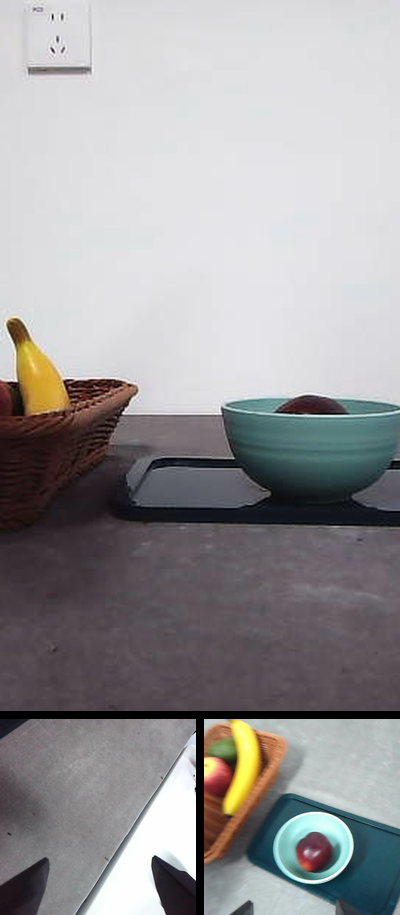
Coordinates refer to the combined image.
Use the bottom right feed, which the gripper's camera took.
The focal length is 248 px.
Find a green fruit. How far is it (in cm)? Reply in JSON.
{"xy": [223, 749], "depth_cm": 50.2}
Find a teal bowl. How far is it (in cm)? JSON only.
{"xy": [338, 835], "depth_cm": 40.9}
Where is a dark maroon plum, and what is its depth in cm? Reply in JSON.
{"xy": [314, 851], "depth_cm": 37.4}
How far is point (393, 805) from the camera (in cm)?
45.0
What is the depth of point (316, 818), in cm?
42.2
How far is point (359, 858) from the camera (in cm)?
41.8
